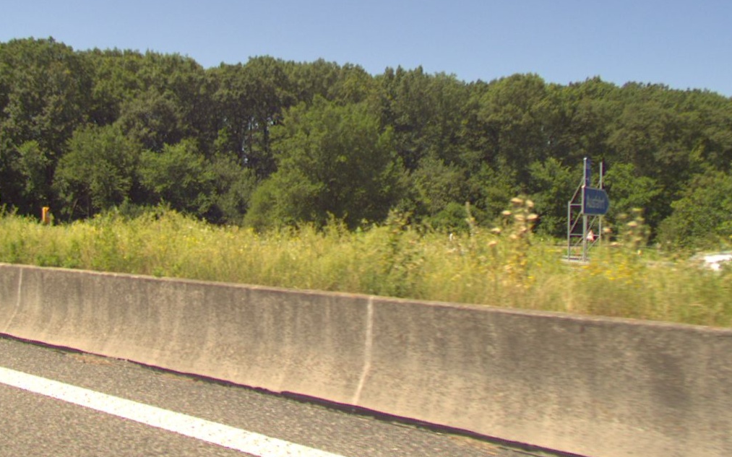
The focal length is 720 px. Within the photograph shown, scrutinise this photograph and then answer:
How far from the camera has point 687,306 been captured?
471 cm

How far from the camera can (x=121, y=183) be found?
76089mm

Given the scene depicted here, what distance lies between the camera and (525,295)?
5246 millimetres

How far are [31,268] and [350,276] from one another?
3.80 metres

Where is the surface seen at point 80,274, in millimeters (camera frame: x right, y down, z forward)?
(-2848, 458, 6893)

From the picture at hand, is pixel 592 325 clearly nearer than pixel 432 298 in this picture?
Yes

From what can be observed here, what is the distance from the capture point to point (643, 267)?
5778 mm

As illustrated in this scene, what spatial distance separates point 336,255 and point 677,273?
2.99 m

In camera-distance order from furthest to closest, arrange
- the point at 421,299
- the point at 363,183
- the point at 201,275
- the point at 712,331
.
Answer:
1. the point at 363,183
2. the point at 201,275
3. the point at 421,299
4. the point at 712,331

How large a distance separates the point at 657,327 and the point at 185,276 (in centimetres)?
402

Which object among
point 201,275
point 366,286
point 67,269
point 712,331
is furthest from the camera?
point 67,269

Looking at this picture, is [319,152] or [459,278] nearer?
[459,278]

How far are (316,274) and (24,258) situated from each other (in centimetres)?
378

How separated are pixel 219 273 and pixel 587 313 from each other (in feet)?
10.5

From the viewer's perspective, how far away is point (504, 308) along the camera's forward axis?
4819 mm

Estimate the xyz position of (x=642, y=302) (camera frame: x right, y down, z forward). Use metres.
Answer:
(1.65, 0.43, 4.73)

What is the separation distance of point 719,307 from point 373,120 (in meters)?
46.6

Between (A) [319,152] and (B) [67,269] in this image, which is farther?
(A) [319,152]

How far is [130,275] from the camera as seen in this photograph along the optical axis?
6.62 meters

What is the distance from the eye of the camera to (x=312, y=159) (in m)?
49.9

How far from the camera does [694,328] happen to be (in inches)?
166

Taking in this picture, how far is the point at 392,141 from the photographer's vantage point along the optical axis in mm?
68556

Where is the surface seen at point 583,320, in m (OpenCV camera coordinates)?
(1.25, 0.52, 4.53)
